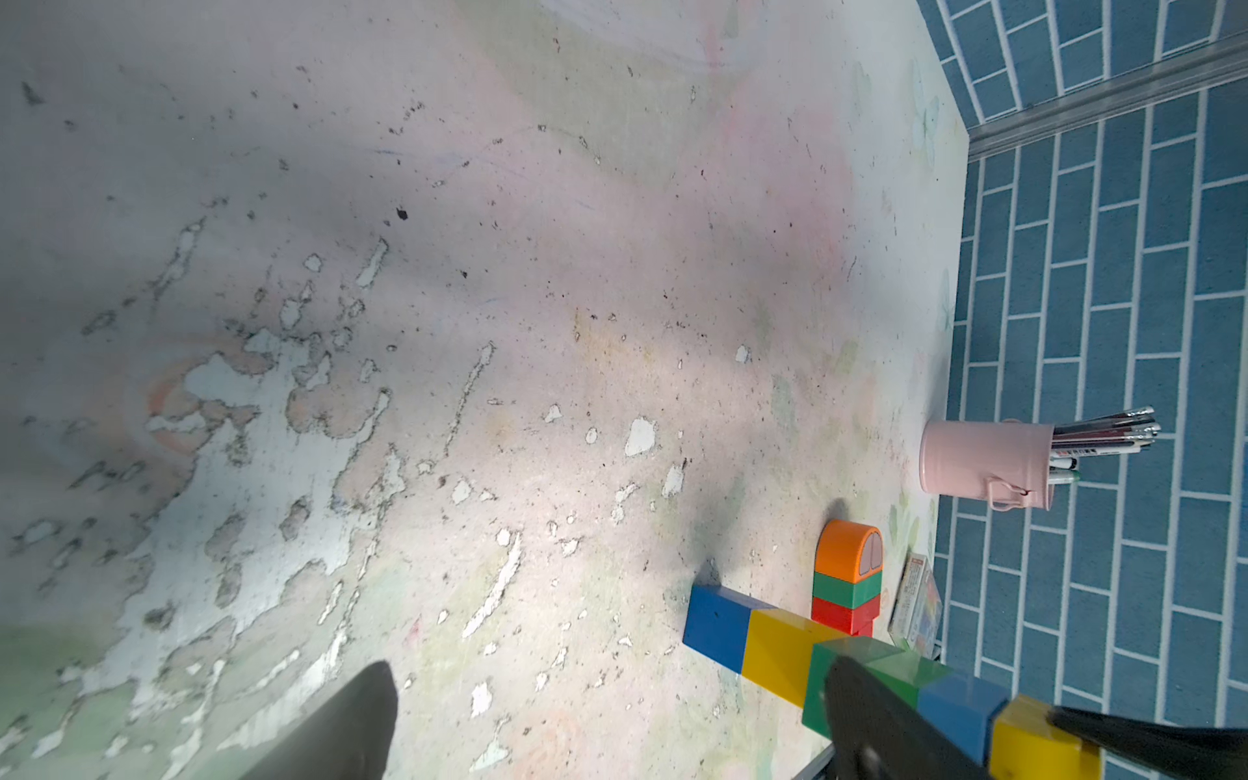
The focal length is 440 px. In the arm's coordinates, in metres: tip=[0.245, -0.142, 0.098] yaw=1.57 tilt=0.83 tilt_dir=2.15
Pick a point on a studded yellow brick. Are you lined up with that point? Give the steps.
Studded yellow brick: at (782, 637)
Where the gripper would land if lowered straight down: (448, 556)
Offset right in the image ≈ 0.140 m
Offset up in the image ≈ -0.058 m
Image right, in the arm's axes = (cos(yaw), sin(yaw)) = (cos(1.57), sin(1.57)) = (0.001, 1.000)
Image up, in the arm's axes = (-sin(yaw), cos(yaw)) = (-1.000, 0.001)
Move = offset right × image right + offset up × image up = 0.140 × (0.001, 1.000) + (-0.058) × (-1.000, 0.001) = (0.058, 0.140) m
New position = tip + move = (0.245, -0.142) + (0.058, 0.140) = (0.303, -0.002) m
Distance to move = √(0.058² + 0.140²) = 0.152 m
Lined up (within 0.02 m)? 0.152 ≥ 0.02, so no
